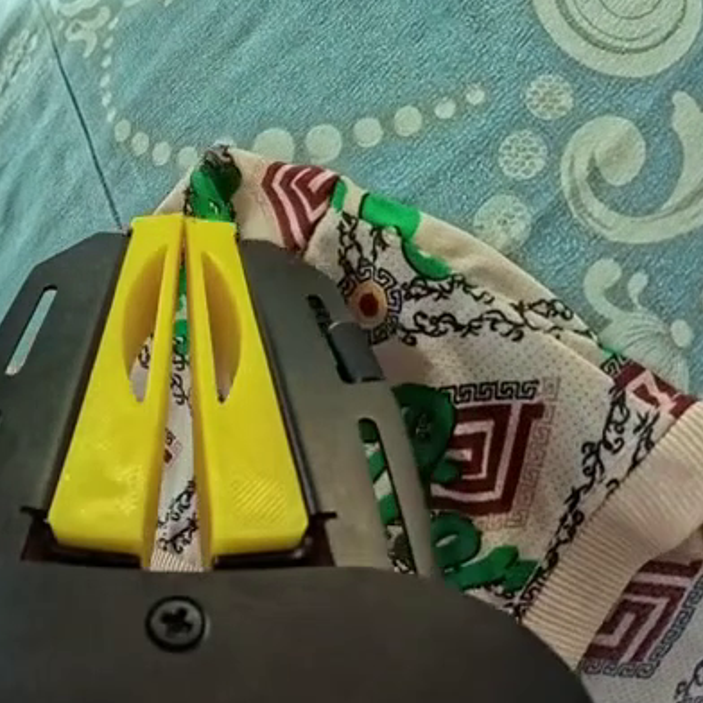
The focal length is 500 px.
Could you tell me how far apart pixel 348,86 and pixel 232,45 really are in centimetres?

6.1 cm

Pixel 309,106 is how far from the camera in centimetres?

17.3 cm

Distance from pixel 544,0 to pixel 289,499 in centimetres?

17.3 cm

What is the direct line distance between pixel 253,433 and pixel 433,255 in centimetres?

9.5 cm

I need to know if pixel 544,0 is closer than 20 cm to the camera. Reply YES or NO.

YES

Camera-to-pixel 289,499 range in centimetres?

7.1 cm

